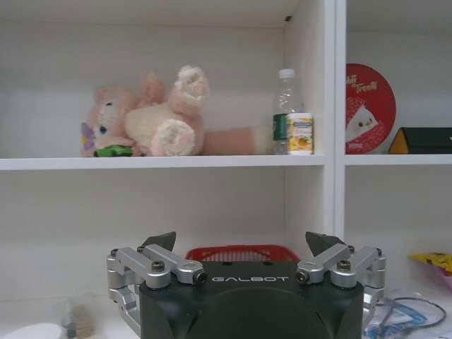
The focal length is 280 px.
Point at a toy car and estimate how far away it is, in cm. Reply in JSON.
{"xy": [114, 151], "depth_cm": 51.1}
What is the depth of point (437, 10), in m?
0.623
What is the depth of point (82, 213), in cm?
68.1
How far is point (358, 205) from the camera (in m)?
0.750
